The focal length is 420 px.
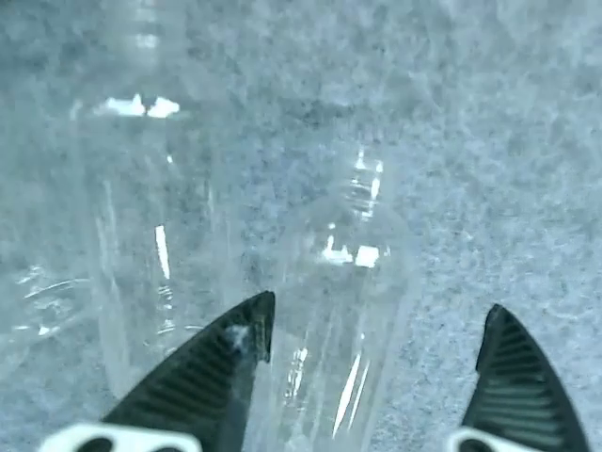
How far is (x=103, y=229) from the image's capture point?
0.145 meters

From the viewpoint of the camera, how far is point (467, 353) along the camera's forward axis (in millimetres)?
159

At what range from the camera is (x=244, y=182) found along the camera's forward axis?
0.137 m

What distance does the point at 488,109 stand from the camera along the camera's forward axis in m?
0.127

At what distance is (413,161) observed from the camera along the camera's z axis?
0.133 m

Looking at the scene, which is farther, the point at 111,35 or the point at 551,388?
the point at 111,35

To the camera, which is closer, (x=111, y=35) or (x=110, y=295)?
(x=111, y=35)

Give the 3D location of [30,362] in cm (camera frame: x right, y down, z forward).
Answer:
(-11.0, 5.3, 16.6)

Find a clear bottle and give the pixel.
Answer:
(348, 273)

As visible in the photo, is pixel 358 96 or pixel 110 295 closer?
pixel 358 96

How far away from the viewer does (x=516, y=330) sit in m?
0.104

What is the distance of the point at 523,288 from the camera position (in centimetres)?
14.9

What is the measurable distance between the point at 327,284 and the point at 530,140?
8.0 cm

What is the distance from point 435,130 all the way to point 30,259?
0.144 metres

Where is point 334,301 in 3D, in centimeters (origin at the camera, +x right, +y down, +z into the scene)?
(0.8, 2.7, 15.3)

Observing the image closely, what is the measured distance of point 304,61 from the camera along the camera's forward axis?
12.4 cm

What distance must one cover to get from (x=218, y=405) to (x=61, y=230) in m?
0.096

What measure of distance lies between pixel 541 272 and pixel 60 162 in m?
0.164
